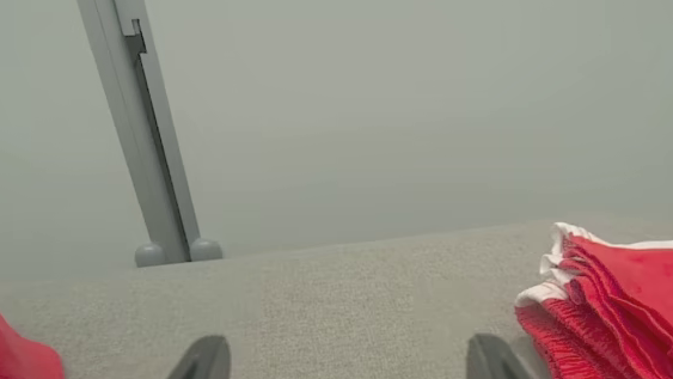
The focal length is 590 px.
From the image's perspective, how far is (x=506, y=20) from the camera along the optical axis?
691mm

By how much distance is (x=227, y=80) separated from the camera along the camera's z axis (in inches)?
27.37

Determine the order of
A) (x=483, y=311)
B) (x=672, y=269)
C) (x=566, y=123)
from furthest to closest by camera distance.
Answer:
(x=566, y=123) > (x=483, y=311) > (x=672, y=269)

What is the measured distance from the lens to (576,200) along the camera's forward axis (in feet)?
2.54

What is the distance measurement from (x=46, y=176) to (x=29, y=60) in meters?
0.13

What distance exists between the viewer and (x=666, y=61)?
2.356 ft

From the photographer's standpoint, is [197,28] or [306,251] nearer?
[306,251]

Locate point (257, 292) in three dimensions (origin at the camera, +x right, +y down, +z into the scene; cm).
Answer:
(-5.2, 6.6, 37.6)

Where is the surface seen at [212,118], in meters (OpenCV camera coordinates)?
(-0.146, -0.079, 0.711)

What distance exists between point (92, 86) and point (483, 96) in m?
0.45

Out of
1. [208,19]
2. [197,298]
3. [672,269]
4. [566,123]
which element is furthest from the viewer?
[566,123]

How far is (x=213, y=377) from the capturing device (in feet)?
0.30

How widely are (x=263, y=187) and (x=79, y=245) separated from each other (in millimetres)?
253

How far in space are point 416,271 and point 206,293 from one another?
0.14m

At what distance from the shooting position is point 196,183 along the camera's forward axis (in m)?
0.74

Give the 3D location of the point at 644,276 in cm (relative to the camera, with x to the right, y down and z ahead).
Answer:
(14.2, 4.0, 26.9)

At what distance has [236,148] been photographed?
725 millimetres

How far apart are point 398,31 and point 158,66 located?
0.27 metres

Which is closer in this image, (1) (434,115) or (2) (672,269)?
(2) (672,269)

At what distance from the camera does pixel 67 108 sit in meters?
0.70

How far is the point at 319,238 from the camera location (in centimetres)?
77.2

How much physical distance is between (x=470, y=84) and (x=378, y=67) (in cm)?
11.0

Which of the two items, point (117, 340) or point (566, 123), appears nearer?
point (117, 340)
